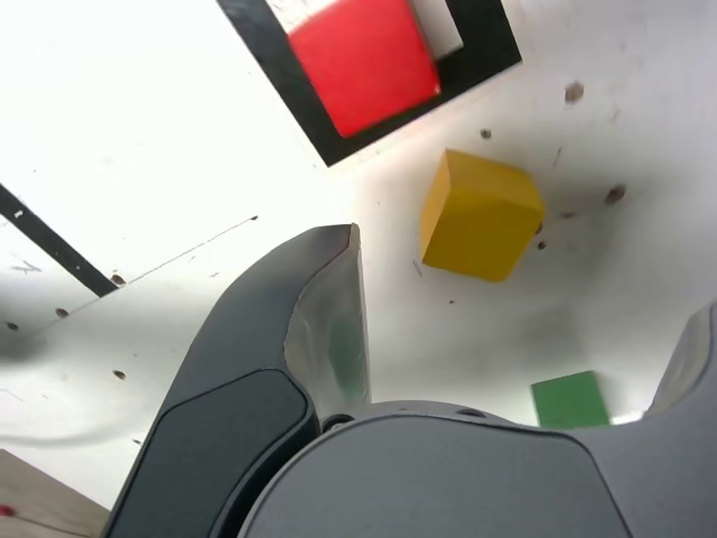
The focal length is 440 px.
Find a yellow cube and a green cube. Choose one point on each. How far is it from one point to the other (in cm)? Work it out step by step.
Yellow cube: at (481, 214), depth ≈ 17.7 cm
Green cube: at (571, 399), depth ≈ 27.5 cm
Gap in the image plane ≈ 13.6 cm
Depth gap = 27.5 - 17.7 = 9.8 cm
Total distance = √(gap in the image plane² + depth gap²) = √(13.6² + 9.8²) = 16.8 cm
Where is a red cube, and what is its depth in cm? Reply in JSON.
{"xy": [365, 61], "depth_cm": 14.8}
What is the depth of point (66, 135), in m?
0.222
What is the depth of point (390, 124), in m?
0.201
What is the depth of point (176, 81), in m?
0.199
